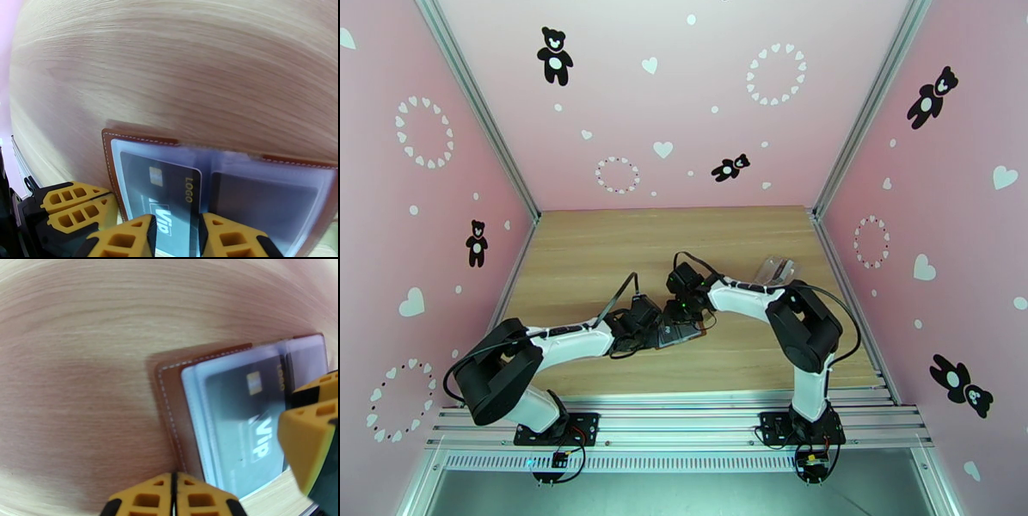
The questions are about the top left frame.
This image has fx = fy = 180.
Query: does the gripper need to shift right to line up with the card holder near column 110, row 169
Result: No.
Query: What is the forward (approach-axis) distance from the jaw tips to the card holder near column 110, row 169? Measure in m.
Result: ~0.043m.
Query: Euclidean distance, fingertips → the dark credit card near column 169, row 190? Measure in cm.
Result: ~1.9cm.
